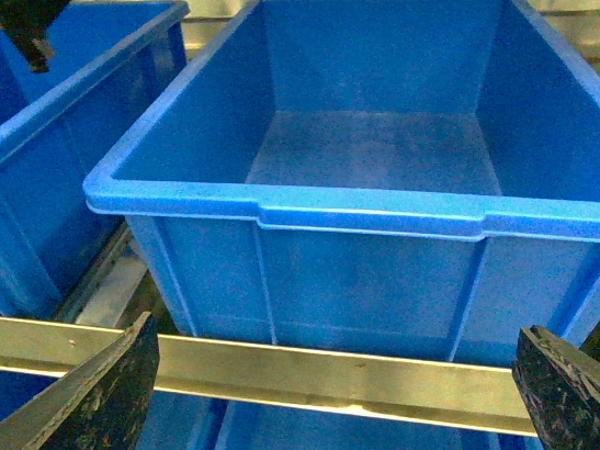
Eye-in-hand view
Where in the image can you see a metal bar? (334, 371)
